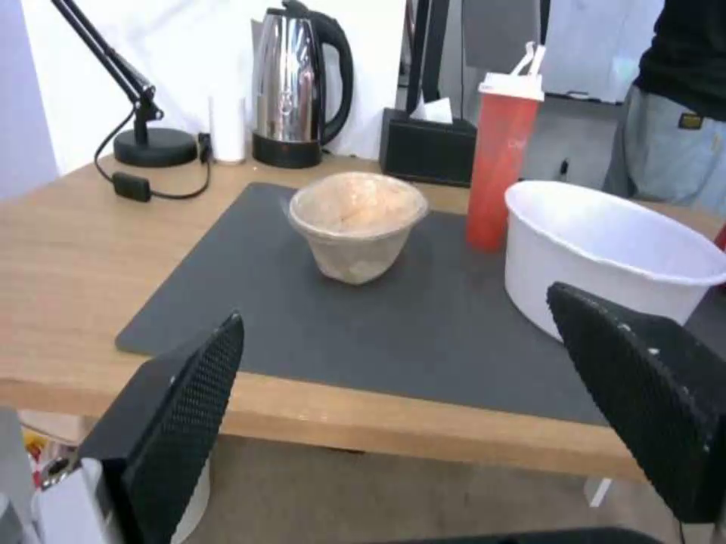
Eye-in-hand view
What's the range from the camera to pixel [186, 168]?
69 cm
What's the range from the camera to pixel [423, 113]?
79 cm
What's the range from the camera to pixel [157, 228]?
50 cm
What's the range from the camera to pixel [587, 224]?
53 cm
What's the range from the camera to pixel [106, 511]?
6 cm
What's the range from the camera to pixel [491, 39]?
176 cm
